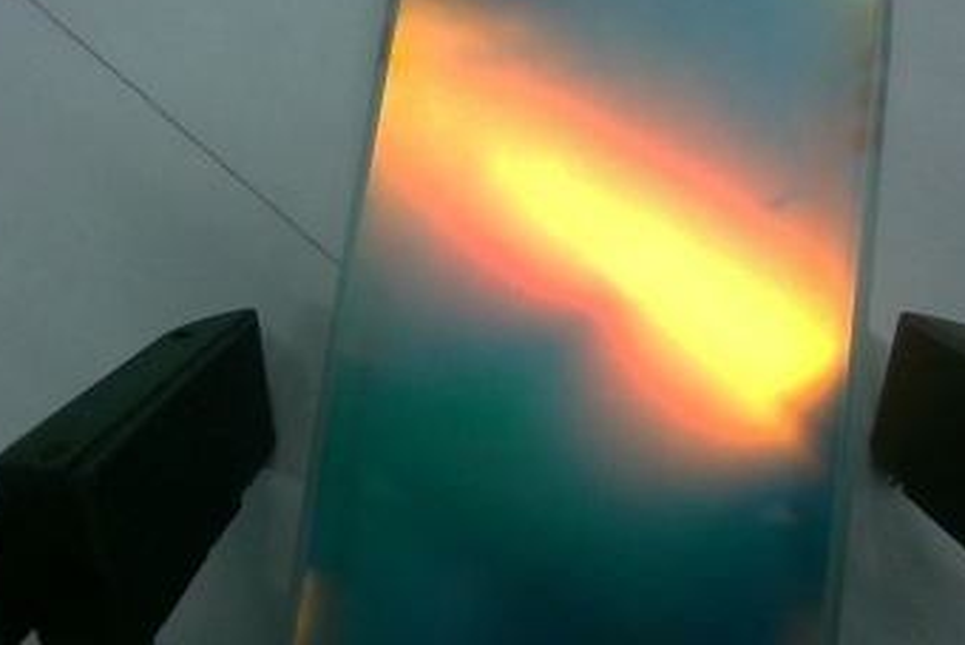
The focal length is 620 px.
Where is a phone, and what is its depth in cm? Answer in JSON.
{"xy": [594, 305], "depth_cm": 9.2}
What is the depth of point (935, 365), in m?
0.073
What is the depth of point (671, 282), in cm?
9.6
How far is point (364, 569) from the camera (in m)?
0.090
